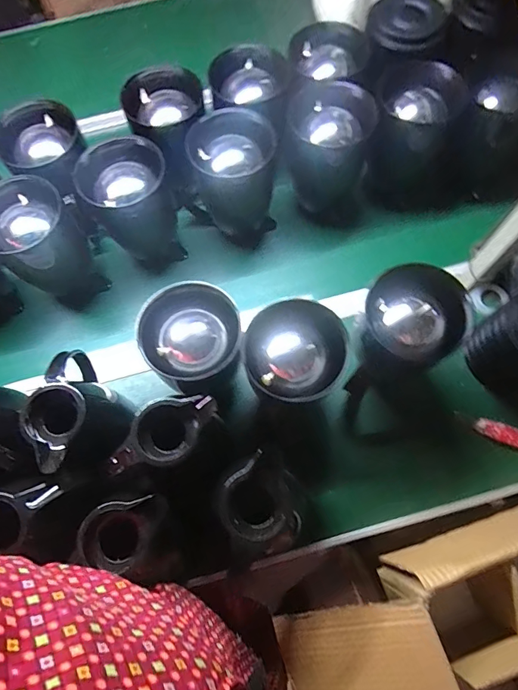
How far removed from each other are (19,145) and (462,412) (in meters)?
0.782

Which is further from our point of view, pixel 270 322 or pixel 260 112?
pixel 260 112

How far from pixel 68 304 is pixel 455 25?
77.3cm

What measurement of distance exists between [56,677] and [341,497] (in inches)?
18.17

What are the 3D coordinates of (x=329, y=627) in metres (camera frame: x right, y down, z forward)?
(0.091, 0.364, 0.508)

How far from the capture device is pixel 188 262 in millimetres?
751

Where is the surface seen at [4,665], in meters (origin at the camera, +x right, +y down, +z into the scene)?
(-0.137, 0.173, 0.208)

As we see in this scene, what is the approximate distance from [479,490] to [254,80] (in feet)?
2.362

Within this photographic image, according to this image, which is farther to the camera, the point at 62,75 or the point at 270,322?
the point at 62,75

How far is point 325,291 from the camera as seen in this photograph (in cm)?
75.7

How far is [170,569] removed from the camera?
1.642 ft

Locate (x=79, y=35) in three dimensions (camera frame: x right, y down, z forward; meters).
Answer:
(-0.380, -0.654, 0.889)

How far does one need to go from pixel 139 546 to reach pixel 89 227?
21.26 inches

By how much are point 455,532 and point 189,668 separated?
1.594 feet

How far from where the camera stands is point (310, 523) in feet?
1.935

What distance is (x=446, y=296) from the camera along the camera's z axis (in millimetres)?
538

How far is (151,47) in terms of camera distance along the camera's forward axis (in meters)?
0.946

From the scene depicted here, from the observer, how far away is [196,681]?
24.3 centimetres

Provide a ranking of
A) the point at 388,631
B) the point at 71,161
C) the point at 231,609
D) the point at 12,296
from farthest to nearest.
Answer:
1. the point at 231,609
2. the point at 12,296
3. the point at 71,161
4. the point at 388,631

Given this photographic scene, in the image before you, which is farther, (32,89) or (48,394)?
(32,89)

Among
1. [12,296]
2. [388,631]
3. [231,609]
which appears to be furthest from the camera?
[231,609]

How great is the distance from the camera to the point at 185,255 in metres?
0.752

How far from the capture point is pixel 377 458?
0.624 meters
